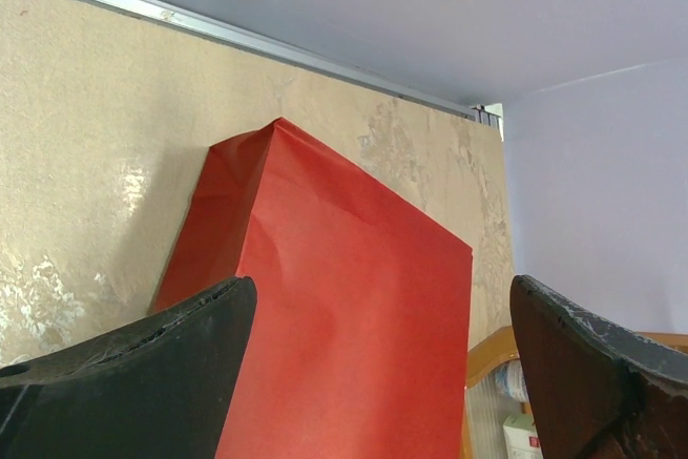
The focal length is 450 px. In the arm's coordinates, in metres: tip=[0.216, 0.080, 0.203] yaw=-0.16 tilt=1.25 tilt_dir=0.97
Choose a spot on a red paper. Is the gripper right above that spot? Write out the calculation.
Red paper: at (349, 393)
Where the gripper would land: (128, 290)
Gap right in the image ≈ 0.098 m
Gap up in the image ≈ -0.060 m
Image right, in the arm's axes = (cos(yaw), sin(yaw)) = (cos(-0.16), sin(-0.16)) = (0.987, -0.159)
Image up, in the arm's axes = (-sin(yaw), cos(yaw)) = (0.159, 0.987)
Move = gap right · image right + gap up · image up = 0.098 · (0.987, -0.159) + (-0.060) · (0.159, 0.987) = (0.087, -0.075) m
New position = tip + move = (0.216, 0.080) + (0.087, -0.075) = (0.303, 0.005) m
Distance to move = √(0.087² + (-0.075)²) = 0.115 m
Lined up (within 0.02 m)? 0.115 ≥ 0.02, so no
